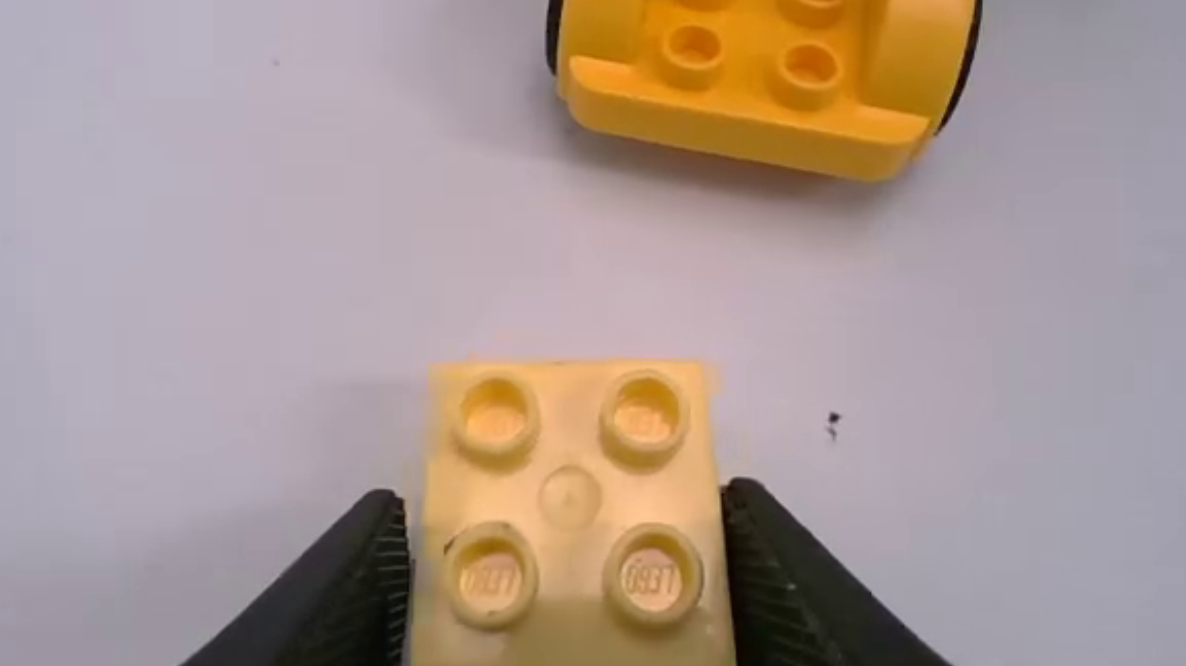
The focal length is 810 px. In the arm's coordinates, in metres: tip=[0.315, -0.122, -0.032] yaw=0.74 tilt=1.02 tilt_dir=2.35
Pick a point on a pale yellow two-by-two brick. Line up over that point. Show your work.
Pale yellow two-by-two brick: at (570, 539)
Where the gripper would land: (564, 529)
Gap right in the picture: about 0.001 m
Gap up in the picture: about -0.003 m
Picture right, in the arm's axes = (cos(yaw), sin(yaw)) = (cos(0.74), sin(0.74)) = (0.738, 0.674)
Picture up, in the arm's axes = (-sin(yaw), cos(yaw)) = (-0.674, 0.738)
Move = gap right * picture right + gap up * picture up = 0.001 * (0.738, 0.674) + (-0.003) * (-0.674, 0.738) = (0.003, -0.002) m
Target = tip + move = (0.315, -0.122) + (0.003, -0.002) = (0.318, -0.124) m
Distance to move = sqrt(0.003^2 + (-0.002)^2) = 0.004 m
Lined up before the move (within 0.02 m)? 0.004 < 0.02, so yes
